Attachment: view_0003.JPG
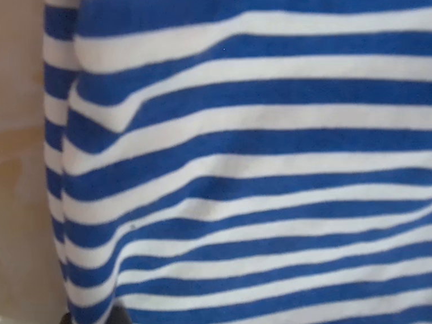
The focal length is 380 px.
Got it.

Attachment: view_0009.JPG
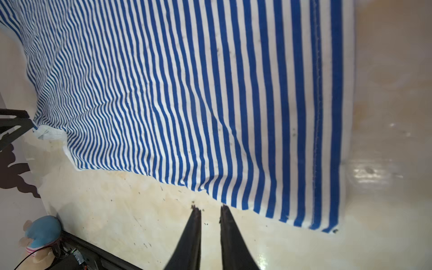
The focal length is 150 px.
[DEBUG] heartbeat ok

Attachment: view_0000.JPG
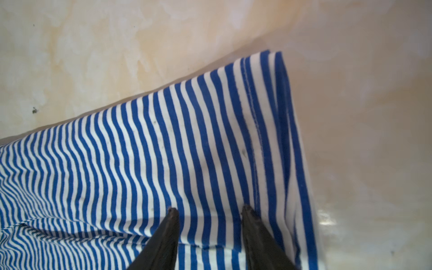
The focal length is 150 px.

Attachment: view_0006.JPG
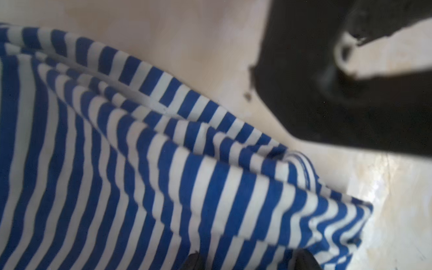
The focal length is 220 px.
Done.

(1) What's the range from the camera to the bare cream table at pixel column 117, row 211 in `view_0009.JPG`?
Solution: 10.2 inches
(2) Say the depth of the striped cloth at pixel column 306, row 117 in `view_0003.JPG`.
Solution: 3.6 inches
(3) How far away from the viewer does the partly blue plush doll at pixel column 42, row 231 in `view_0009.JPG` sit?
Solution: 16.0 inches
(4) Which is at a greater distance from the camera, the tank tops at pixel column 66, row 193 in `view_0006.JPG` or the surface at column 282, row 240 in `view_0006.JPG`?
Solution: The tank tops at pixel column 66, row 193 in `view_0006.JPG`
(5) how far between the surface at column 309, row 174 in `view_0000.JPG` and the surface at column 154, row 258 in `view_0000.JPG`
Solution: 3.4 inches
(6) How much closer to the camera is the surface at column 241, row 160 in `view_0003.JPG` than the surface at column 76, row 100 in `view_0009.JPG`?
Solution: 5.9 inches
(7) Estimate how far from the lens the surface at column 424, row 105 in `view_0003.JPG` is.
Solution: 3.9 inches
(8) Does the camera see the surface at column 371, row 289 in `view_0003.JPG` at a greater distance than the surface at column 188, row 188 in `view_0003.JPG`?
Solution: Yes
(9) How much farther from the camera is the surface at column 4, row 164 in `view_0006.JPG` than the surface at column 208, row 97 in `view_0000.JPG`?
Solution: 0.8 inches
